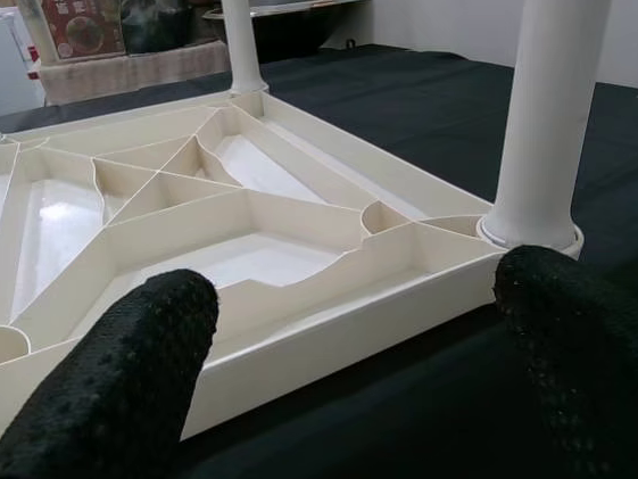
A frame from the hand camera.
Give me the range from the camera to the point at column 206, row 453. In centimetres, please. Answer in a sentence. The range from the camera to the point at column 206, row 453 is 19.1 centimetres.
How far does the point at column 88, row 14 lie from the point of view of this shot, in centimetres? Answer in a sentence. In camera coordinates, the point at column 88, row 14 has a depth of 118.7 centimetres.
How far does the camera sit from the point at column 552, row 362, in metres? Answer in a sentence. The point at column 552, row 362 has a depth from the camera of 0.080 metres.
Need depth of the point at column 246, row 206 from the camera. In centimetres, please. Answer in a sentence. In camera coordinates, the point at column 246, row 206 has a depth of 32.7 centimetres.
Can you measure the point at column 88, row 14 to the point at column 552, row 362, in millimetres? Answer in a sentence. The point at column 552, row 362 lies at a distance from the point at column 88, row 14 of about 1401 millimetres.
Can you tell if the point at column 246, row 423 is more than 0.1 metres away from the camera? Yes.
